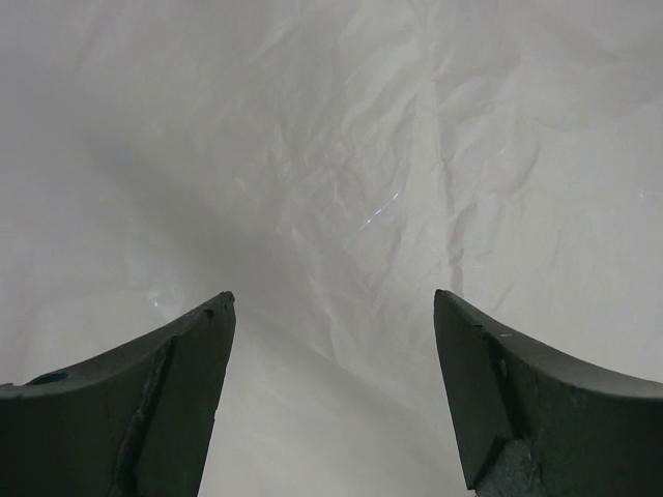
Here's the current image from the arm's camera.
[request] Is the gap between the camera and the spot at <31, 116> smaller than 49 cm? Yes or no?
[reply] yes
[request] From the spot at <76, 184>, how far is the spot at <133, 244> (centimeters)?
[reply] 4.2
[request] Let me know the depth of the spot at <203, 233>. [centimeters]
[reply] 22.7
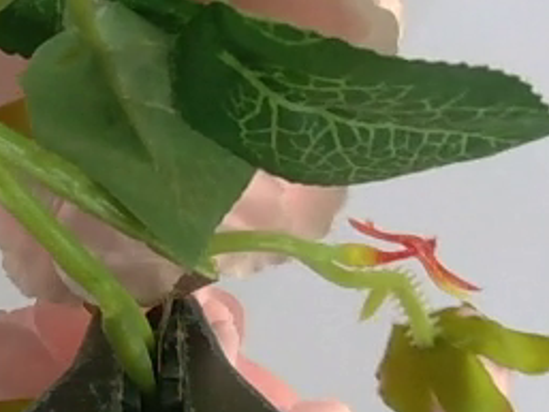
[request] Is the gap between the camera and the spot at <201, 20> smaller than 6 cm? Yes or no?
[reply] no
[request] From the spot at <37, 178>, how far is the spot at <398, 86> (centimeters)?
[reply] 4.9
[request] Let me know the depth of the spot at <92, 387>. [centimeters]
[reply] 9.8
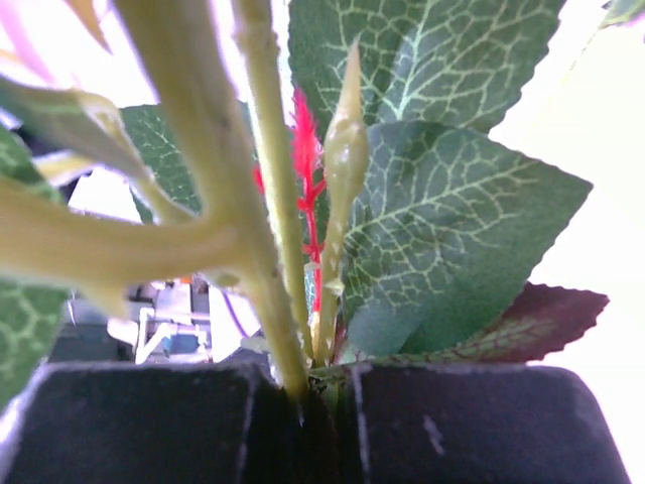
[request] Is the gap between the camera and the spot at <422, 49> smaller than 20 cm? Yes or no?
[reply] yes
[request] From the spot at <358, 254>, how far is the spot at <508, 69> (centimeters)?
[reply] 5.4
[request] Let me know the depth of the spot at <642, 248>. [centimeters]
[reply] 25.3
